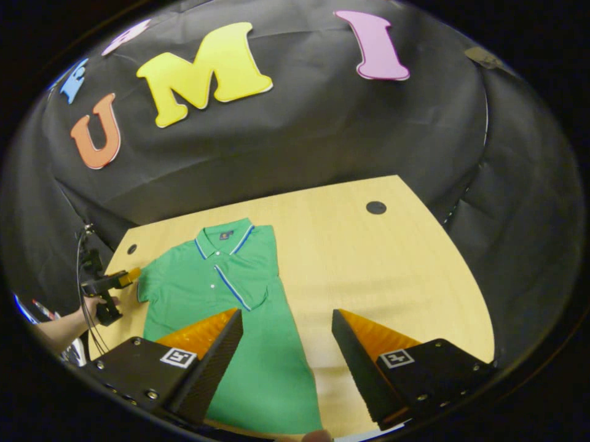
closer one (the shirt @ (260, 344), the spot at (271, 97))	shirt @ (260, 344)
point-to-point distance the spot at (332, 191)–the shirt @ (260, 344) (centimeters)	49.5
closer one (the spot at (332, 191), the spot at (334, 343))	spot at (334, 343)
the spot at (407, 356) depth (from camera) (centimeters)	6.1
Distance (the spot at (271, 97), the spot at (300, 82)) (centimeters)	8.4
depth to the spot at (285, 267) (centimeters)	40.7
